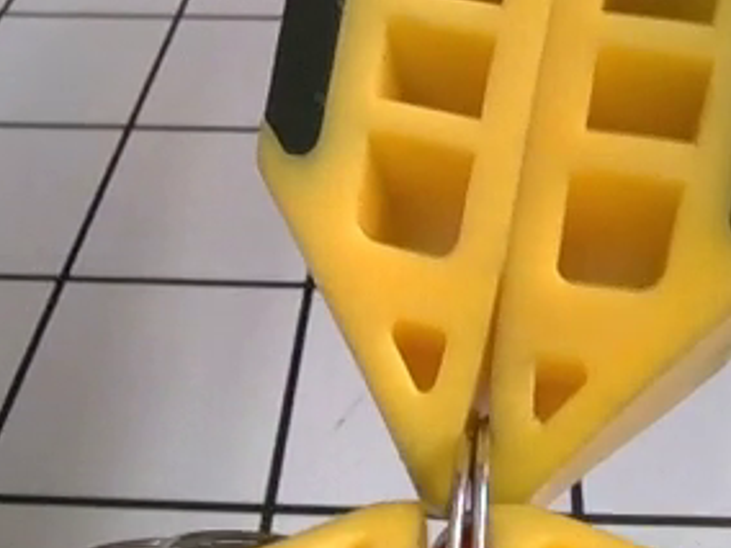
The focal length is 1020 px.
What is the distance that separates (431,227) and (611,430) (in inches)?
1.08

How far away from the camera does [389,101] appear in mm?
96

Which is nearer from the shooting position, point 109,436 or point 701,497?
point 701,497

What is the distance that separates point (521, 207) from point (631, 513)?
26.2 centimetres

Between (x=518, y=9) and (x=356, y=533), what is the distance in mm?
49

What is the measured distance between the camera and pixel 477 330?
0.307 ft

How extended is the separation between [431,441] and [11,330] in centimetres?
33.9

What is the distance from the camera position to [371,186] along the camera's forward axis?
10.0 centimetres

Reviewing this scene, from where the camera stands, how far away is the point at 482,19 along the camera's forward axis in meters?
0.094

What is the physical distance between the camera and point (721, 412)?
356 mm

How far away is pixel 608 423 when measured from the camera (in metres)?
0.092

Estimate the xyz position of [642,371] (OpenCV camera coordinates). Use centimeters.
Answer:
(2.5, 0.9, 9.1)

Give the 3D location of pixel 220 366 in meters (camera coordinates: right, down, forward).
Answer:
(-0.053, 0.033, 0.384)

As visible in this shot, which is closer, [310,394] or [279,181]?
[279,181]

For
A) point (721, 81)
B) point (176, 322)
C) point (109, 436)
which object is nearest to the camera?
point (721, 81)

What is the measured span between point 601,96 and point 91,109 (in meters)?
0.439

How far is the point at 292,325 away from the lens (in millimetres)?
397

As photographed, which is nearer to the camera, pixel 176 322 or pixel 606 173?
pixel 606 173

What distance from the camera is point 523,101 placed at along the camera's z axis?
93mm

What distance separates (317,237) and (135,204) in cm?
36.7

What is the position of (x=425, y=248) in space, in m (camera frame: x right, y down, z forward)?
(0.007, -0.003, 0.109)

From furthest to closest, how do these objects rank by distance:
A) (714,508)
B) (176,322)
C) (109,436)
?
(176,322)
(109,436)
(714,508)

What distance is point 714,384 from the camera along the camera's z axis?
1.195 ft
